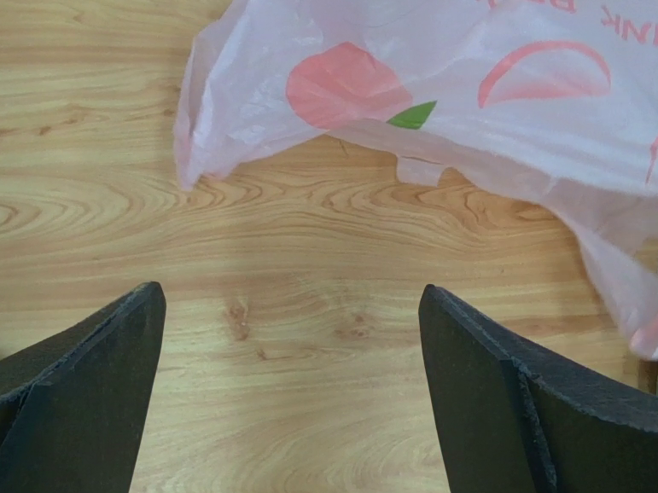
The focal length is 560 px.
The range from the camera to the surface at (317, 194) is 44 cm.
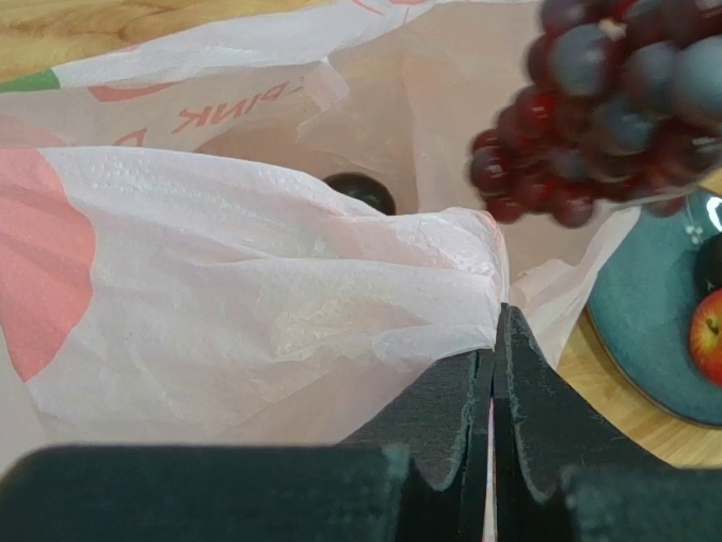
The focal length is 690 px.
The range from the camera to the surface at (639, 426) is 49 cm.
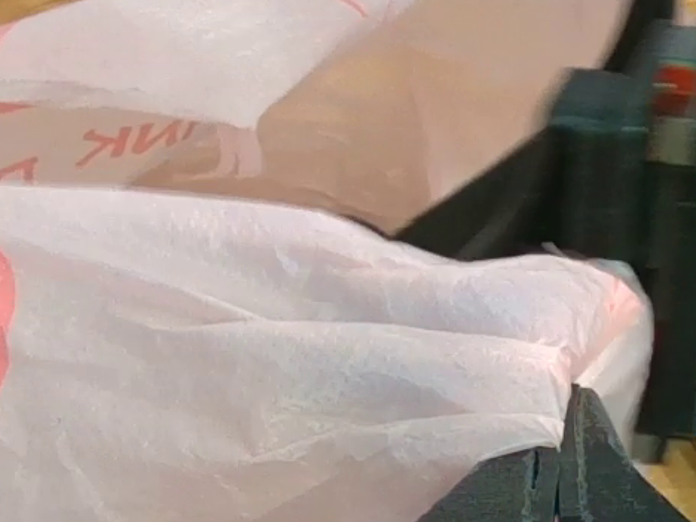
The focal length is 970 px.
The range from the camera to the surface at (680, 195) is 17 cm.
